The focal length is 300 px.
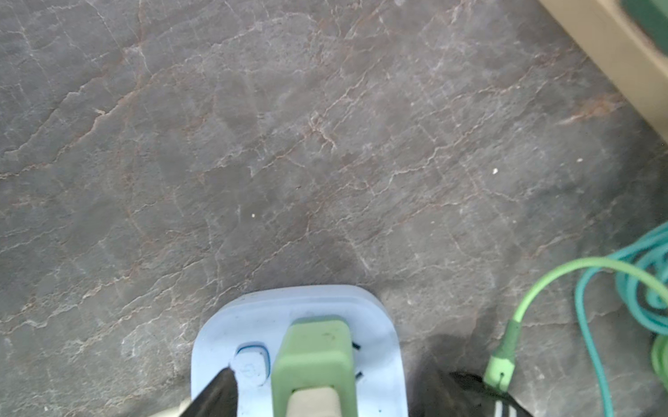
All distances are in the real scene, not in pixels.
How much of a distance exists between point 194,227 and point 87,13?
13.6 centimetres

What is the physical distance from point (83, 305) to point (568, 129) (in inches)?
11.34

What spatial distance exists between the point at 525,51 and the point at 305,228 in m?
0.156

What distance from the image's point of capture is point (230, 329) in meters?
0.136

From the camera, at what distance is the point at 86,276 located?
0.553 ft

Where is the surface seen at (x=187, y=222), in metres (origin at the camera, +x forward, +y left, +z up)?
(0.169, 0.083, -0.008)

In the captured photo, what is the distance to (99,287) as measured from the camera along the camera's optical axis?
0.168 meters

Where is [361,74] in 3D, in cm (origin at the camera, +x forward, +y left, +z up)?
(17.1, -1.5, 7.2)

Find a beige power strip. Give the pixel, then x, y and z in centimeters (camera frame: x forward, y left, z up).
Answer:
[630, 54], at (14.8, -14.6, 7.1)

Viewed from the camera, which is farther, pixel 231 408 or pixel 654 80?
pixel 654 80

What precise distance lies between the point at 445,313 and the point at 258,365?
3.96 inches

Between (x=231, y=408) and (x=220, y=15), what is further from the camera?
(x=220, y=15)

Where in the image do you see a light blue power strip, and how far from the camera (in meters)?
(389,355), 0.137 meters

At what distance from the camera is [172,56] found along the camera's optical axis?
174mm

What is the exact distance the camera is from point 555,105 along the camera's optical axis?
16.8 cm

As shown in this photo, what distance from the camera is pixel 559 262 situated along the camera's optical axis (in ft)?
0.539

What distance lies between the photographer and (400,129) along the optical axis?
0.556ft

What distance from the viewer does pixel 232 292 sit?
167 mm

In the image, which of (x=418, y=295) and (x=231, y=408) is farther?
(x=418, y=295)

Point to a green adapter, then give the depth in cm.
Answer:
[315, 370], 9.5 cm
